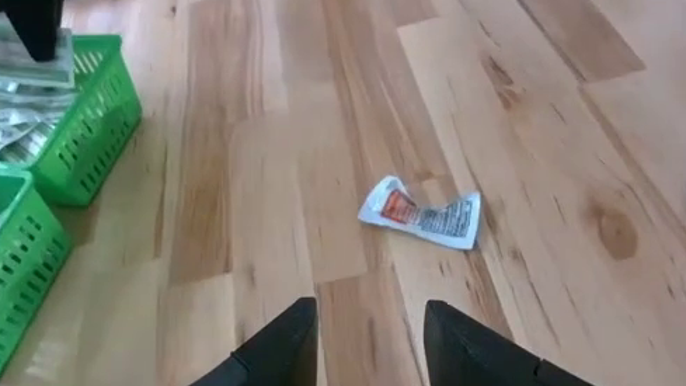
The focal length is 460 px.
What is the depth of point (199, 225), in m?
0.27
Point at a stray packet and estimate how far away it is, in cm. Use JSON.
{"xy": [420, 214], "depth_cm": 24.8}
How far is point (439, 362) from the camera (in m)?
0.09
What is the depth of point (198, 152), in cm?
30.6
